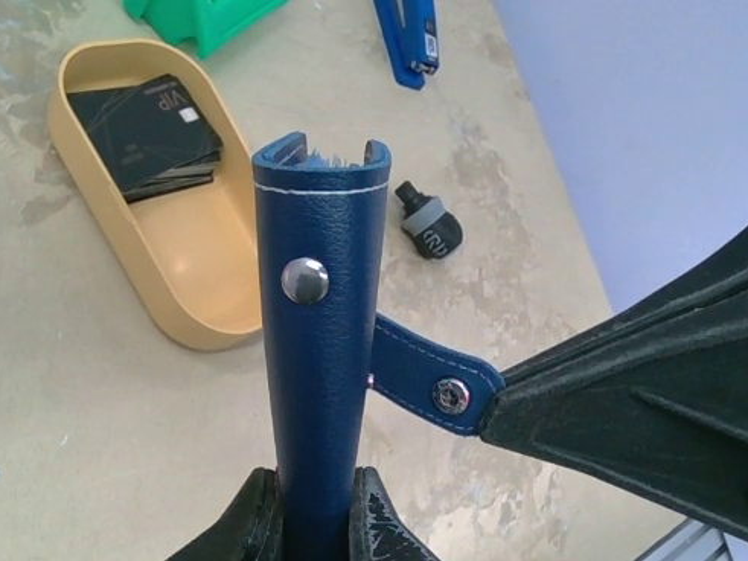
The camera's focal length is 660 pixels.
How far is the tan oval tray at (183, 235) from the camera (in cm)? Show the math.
Physical span ≈ 19.1 cm
Edge pixels: (93, 43), (255, 331)
Apparent span = √((255 - 93)² + (331 - 43)²) = 330 px
Depth = focal length × physical span / apparent span = 660 × 19.1 / 330 = 38.2 cm
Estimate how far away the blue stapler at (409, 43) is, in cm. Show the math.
Physical span ≈ 4.9 cm
Edge pixels: (386, 45), (438, 41)
Apparent span = √((438 - 386)² + (45 - 41)²) = 52 px
Depth = focal length × physical span / apparent span = 660 × 4.9 / 52 = 62.2 cm
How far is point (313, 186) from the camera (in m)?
0.087
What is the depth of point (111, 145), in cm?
37.6
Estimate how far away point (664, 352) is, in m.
0.145
